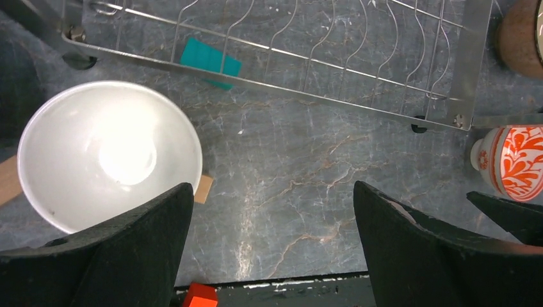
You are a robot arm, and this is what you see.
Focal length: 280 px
1. Quick one: lateral offset from the jaws to the teal block? A rough figure will do. Reply in plain English.
The sideways correction needed to align the end effector with the teal block is 63 mm left.
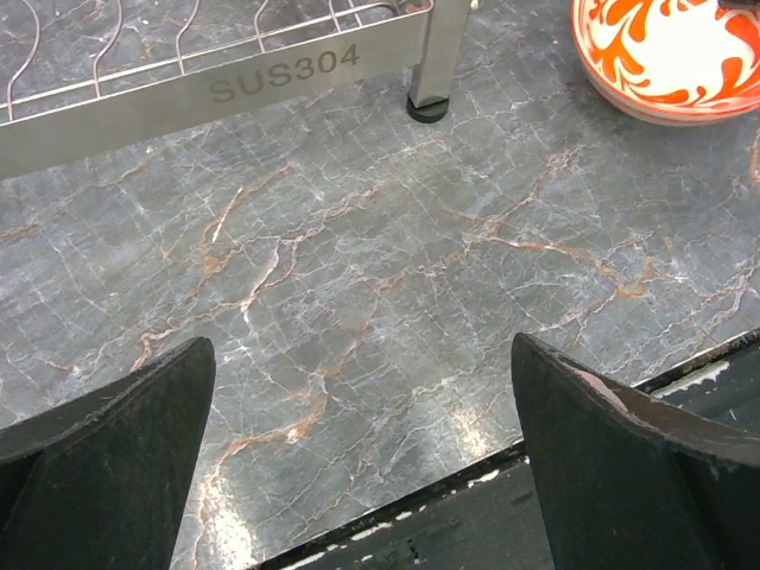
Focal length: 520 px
2. Quick one: lateral offset from the jaws to the orange-patterned bowl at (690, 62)? A rough figure will do. Reply in plain English.
The sideways correction needed to align the end effector with the orange-patterned bowl is 173 mm right.
